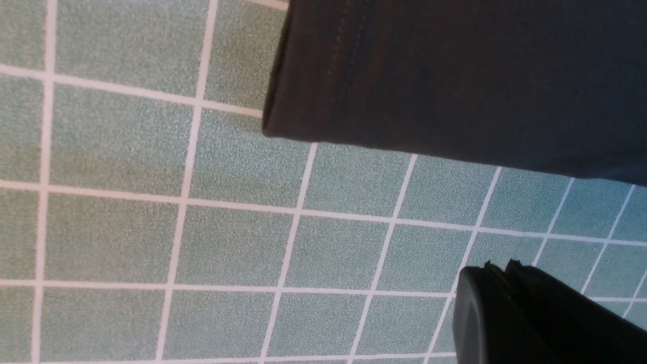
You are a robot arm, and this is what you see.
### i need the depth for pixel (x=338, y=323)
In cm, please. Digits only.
22.8

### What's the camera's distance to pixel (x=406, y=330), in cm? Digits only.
24.4

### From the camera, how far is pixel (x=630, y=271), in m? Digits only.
0.284

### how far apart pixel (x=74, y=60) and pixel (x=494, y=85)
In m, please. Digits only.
0.164

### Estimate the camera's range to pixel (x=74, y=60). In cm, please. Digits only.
15.0

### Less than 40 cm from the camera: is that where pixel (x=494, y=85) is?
Yes.

